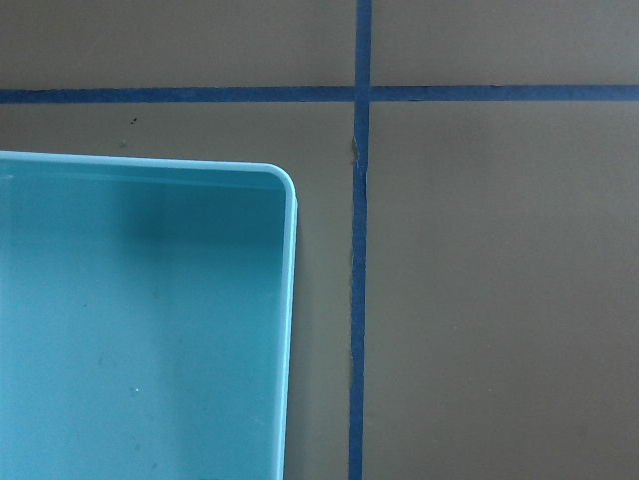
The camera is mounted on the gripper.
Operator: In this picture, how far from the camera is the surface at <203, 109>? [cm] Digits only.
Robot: 32.2
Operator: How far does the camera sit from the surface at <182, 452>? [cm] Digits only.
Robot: 34.3
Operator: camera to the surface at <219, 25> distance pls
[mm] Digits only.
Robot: 317
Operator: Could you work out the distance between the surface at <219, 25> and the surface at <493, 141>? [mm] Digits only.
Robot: 203
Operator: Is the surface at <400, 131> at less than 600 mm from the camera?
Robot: Yes
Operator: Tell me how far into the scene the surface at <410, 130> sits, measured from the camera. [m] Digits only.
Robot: 0.315
